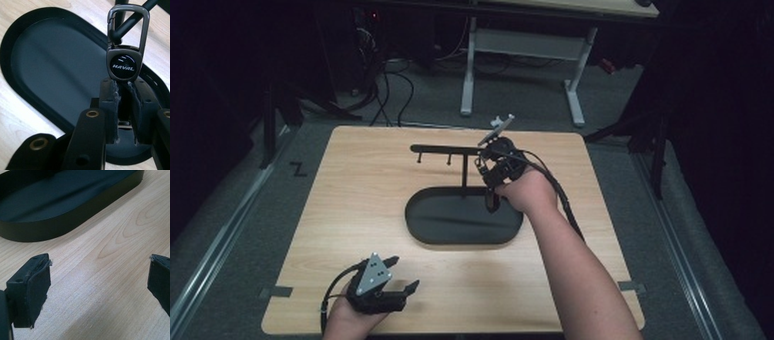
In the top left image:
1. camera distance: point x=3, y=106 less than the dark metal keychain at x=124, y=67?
no
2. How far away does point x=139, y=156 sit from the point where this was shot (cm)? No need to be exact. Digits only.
24
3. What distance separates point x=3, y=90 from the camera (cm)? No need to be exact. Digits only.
28
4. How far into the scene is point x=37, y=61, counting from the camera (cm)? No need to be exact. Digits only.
28
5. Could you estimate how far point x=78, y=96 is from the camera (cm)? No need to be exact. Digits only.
26
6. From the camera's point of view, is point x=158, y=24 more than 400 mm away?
no
